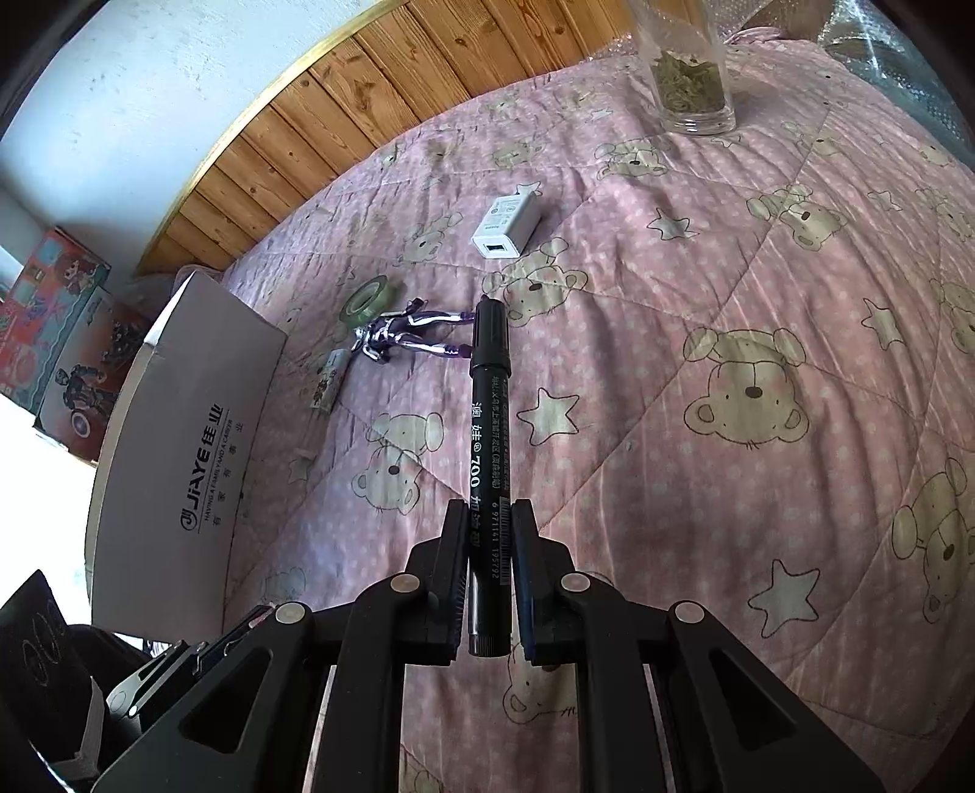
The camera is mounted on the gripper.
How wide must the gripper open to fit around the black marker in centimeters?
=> 1.3 centimetres
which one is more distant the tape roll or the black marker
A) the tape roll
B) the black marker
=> A) the tape roll
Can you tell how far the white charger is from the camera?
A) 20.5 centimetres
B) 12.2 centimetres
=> A) 20.5 centimetres
